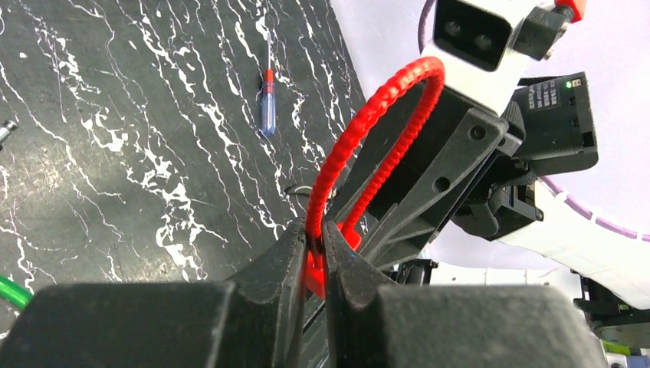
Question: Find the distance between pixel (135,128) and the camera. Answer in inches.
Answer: ~14.1 in

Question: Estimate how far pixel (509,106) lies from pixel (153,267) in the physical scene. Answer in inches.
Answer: ~14.1 in

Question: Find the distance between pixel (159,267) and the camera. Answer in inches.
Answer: ~14.1 in

